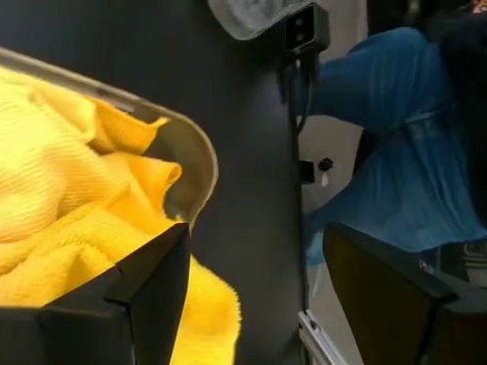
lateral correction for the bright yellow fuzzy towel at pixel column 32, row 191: Left by 3.6 inches
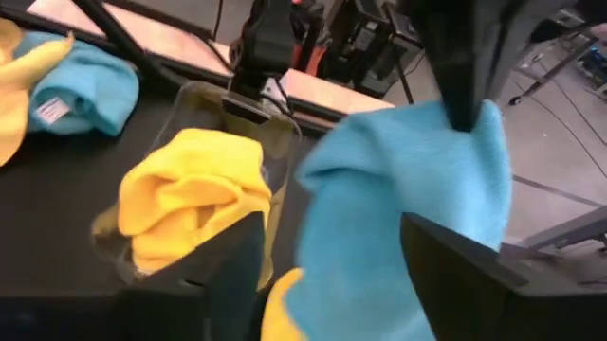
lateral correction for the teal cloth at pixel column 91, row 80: Left by 11.2 inches
